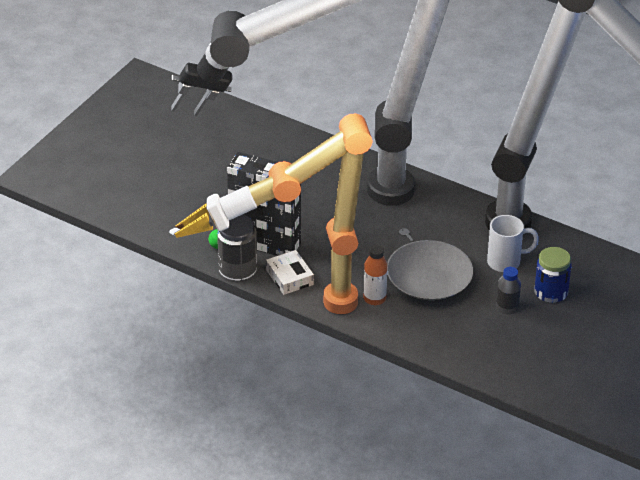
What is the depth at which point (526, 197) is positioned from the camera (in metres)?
5.682

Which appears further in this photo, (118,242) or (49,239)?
(49,239)

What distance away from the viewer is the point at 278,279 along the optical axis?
432.9 centimetres

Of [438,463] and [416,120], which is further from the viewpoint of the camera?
[416,120]

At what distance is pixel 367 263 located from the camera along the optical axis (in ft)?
13.944

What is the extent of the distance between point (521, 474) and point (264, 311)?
84.6 centimetres

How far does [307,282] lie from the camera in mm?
4339

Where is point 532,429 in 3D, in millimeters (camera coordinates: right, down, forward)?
(525, 468, 5027)

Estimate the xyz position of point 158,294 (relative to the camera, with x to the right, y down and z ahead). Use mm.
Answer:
(-427, 144, 5378)

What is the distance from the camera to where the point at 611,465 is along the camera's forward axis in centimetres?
494.0

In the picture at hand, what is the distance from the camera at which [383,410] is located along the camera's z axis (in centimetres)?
507.1

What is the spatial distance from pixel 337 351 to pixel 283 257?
0.896 meters

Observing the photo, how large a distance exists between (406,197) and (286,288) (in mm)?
397

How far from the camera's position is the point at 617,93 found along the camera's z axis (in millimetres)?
6037

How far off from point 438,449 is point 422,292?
760 mm

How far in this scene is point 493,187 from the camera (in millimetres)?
5713

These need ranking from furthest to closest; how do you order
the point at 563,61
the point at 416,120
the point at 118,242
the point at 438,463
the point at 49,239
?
the point at 416,120
the point at 49,239
the point at 438,463
the point at 118,242
the point at 563,61
